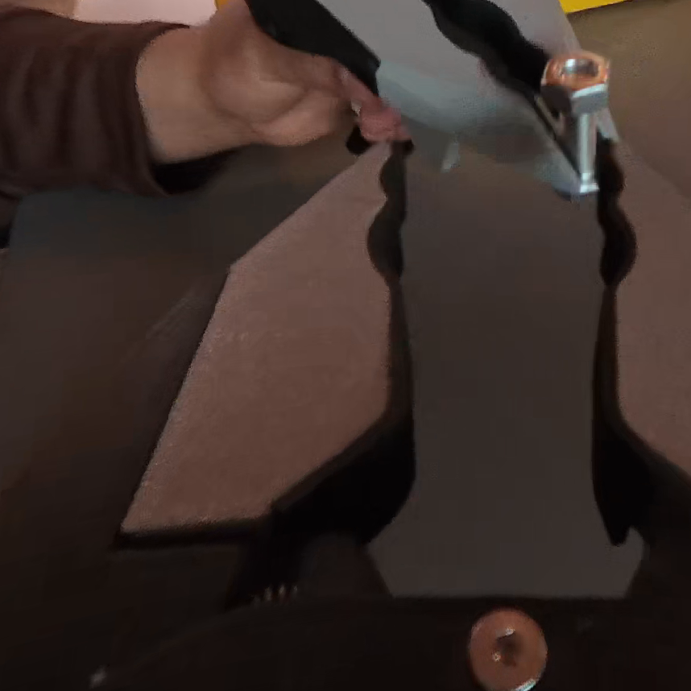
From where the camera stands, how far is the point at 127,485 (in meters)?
0.077

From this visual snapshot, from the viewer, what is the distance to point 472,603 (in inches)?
2.27

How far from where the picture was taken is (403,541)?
227mm

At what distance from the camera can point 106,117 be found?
1.049ft

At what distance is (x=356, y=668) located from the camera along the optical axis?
0.184 ft

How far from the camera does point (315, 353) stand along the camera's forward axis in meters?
0.086

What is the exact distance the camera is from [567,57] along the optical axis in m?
0.142

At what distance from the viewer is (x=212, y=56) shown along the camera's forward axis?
272mm

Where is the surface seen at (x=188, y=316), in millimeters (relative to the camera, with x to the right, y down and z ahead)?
(-19, -5, 95)

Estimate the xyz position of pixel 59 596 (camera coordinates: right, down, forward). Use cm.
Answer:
(-2.3, 2.0, 7.0)

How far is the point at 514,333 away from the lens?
25.0 cm
